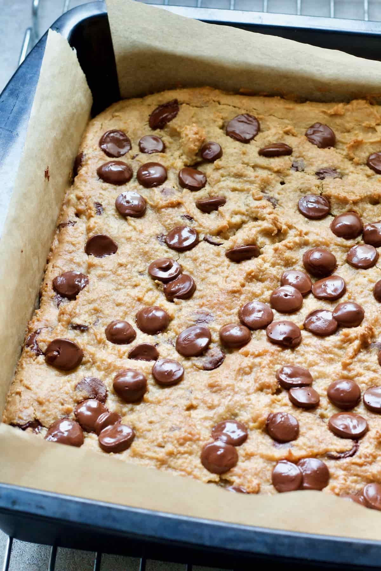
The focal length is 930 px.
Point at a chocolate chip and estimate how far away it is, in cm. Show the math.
Pixel: (348, 425)
Opposite edges: (328, 422), (367, 428)
Span in pixels = sqrt((367 - 328)^2 + (428 - 422)^2) = 39 px
Physical span: about 1.3 cm
Depth = focal length * physical span / span in pixels = 930 * 1.3 / 39 = 31.0 cm
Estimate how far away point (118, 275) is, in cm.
34.5
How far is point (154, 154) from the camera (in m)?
0.373
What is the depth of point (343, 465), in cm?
30.2
